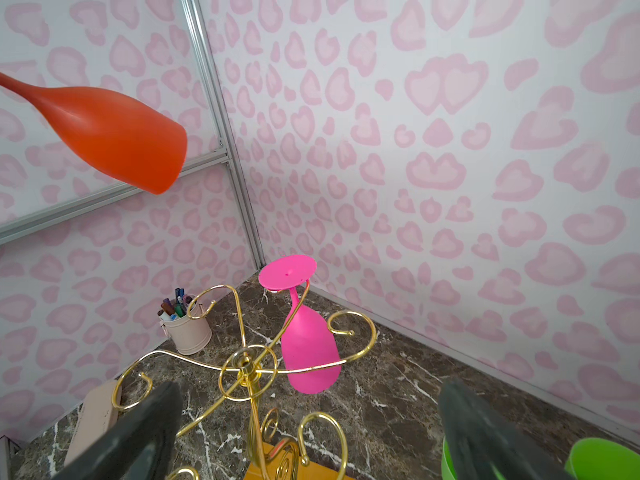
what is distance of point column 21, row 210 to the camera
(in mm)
approx. 517 mm
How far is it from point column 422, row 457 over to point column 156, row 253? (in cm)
approx. 75.7 cm
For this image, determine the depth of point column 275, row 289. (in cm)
approx. 31.6 cm
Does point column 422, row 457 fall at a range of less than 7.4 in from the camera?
no
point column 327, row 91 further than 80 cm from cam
no
